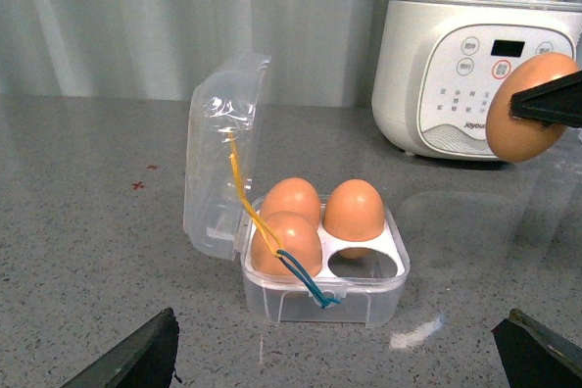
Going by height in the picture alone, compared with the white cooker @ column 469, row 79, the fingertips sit lower.
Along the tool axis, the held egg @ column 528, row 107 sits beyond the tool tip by 12.7 centimeters.
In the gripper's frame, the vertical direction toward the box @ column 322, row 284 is down.
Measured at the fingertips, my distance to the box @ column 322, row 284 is 11.6 centimeters.
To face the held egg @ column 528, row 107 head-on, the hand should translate 10.7 centimeters right and 3.0 centimeters up.
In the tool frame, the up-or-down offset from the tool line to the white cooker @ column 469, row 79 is 1.3 centimeters up.
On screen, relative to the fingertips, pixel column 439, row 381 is lower.
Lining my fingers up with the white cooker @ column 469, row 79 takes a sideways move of 16.4 centimeters right.
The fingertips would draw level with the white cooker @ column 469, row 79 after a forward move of 35.1 centimeters.
